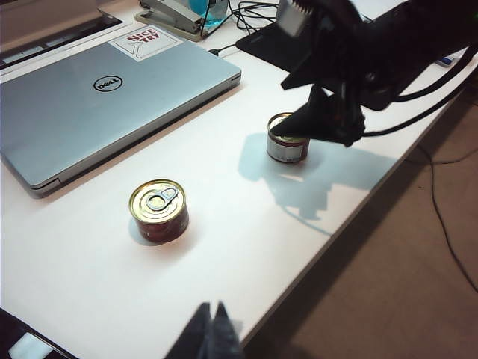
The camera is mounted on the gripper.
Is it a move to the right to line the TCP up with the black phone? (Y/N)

N

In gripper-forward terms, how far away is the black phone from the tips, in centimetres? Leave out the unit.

10.7

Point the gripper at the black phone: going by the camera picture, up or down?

down

